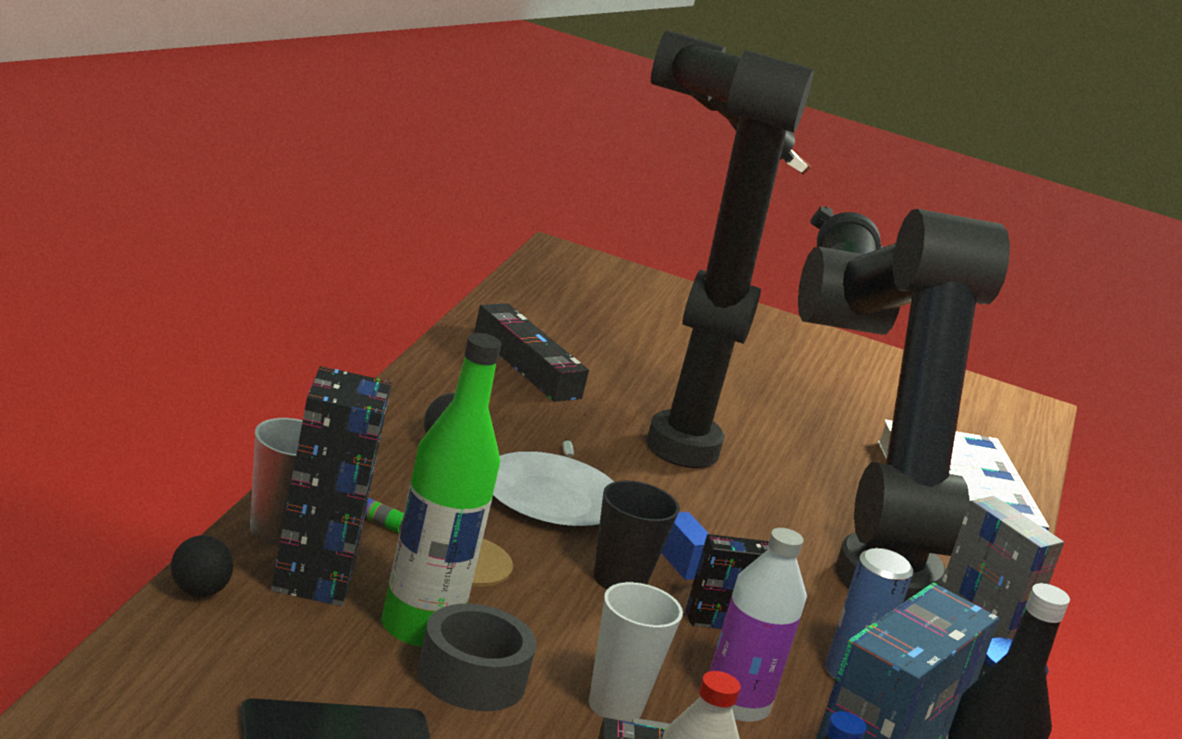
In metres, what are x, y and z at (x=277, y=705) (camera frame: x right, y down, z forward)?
(-0.268, 0.287, 1.695)

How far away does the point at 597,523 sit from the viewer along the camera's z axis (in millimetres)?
2100

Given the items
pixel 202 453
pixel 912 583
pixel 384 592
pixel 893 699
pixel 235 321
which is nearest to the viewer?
pixel 893 699

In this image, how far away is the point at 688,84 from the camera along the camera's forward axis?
2299 millimetres

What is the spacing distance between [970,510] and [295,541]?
0.67 m

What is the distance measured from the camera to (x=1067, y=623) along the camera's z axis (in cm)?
368.4

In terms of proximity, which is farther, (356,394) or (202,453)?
(202,453)

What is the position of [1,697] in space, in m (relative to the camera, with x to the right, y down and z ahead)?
(-0.826, 0.460, 2.773)

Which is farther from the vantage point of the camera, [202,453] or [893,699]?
[202,453]

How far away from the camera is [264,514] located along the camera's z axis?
1930 mm

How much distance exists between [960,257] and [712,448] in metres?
0.39

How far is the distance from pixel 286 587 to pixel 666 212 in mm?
3476

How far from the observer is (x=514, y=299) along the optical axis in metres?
2.64

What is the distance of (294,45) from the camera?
5846 mm

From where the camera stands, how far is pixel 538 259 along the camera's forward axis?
2793mm

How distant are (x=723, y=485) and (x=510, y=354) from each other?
0.34 meters

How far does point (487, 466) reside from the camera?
1.78 metres
